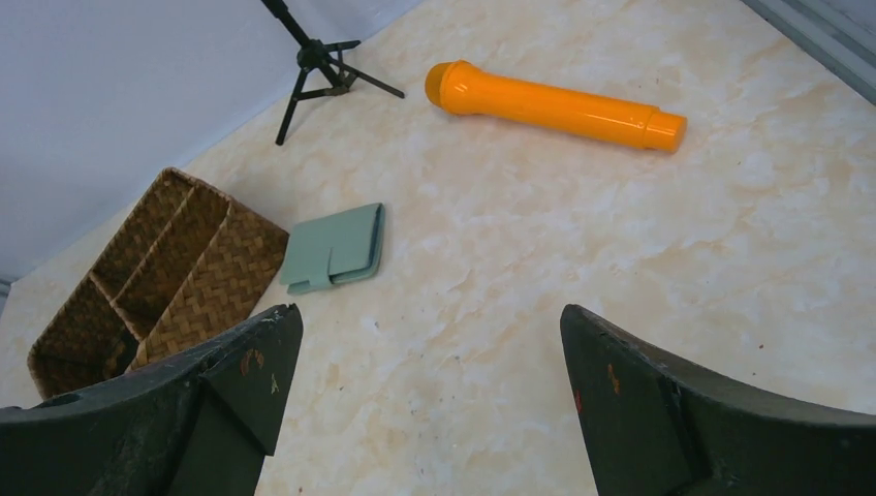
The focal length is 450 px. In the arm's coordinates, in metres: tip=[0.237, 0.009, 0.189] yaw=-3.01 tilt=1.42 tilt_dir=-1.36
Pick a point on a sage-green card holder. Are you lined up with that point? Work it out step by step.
Sage-green card holder: at (336, 242)
Going straight down, the gripper lands at: (563, 409)
Gap right in the image ≈ -0.187 m
Gap up in the image ≈ 0.165 m
Image right, in the arm's axes = (cos(yaw), sin(yaw)) = (cos(-3.01), sin(-3.01)) = (-0.991, -0.131)
Image up, in the arm's axes = (-sin(yaw), cos(yaw)) = (0.131, -0.991)
Move = gap right * image right + gap up * image up = -0.187 * (-0.991, -0.131) + 0.165 * (0.131, -0.991) = (0.207, -0.139) m
Goal = tip + move = (0.237, 0.009) + (0.207, -0.139) = (0.444, -0.130) m
Length of the move = sqrt(0.207^2 + (-0.139)^2) = 0.249 m
Lined up (within 0.02 m)? 0.249 >= 0.02, so no
